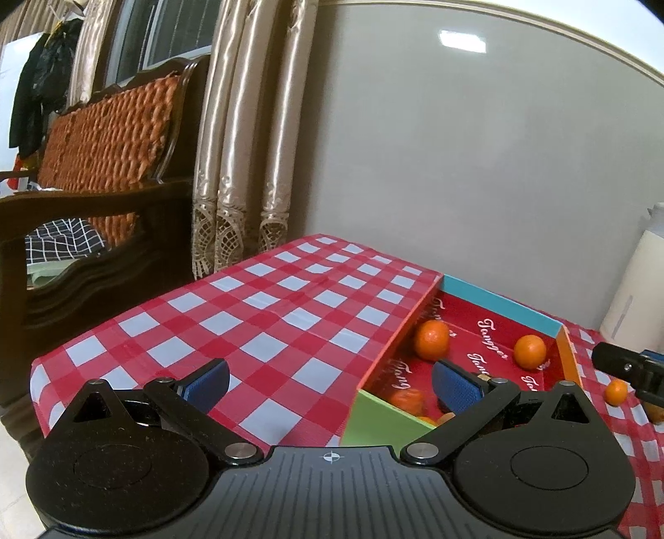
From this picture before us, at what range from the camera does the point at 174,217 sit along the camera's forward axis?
0.607 m

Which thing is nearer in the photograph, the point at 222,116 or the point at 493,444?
the point at 493,444

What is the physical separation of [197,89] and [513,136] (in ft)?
2.131

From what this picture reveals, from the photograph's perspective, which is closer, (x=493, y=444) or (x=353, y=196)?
(x=493, y=444)

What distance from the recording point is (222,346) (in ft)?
0.828

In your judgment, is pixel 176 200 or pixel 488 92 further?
pixel 176 200

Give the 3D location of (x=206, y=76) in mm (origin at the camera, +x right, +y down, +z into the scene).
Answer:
(-281, -471, 536)

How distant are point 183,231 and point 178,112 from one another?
0.921 ft

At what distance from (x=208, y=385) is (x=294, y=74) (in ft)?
1.880

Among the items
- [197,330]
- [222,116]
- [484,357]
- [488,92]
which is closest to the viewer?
[197,330]

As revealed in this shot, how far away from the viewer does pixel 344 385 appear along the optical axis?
0.237 meters

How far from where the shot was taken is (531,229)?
1.484ft

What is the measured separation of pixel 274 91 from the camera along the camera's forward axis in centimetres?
51.1

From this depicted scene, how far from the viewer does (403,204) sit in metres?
0.553

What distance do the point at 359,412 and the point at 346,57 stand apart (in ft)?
2.060

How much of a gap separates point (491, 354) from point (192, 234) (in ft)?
1.894

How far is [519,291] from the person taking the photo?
49.3 centimetres

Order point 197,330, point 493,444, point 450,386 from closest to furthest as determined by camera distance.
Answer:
point 493,444, point 450,386, point 197,330

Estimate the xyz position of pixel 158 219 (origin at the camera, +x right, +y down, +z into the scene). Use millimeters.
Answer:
(-377, -145, 589)

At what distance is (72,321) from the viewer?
0.448 metres

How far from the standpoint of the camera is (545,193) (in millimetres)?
421

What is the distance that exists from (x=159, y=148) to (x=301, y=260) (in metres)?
0.462

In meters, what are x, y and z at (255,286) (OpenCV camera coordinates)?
(-0.090, 0.000, 0.359)
